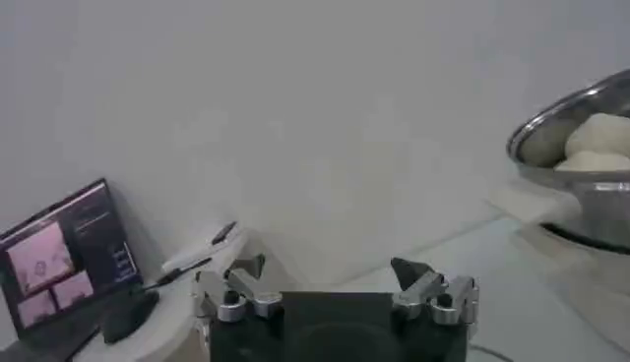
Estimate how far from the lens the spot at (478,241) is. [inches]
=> 24
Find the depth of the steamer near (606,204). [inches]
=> 10
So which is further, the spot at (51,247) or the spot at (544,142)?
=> spot at (51,247)
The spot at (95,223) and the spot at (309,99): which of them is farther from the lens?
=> spot at (95,223)
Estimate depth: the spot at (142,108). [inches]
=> 28
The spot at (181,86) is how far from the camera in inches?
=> 27
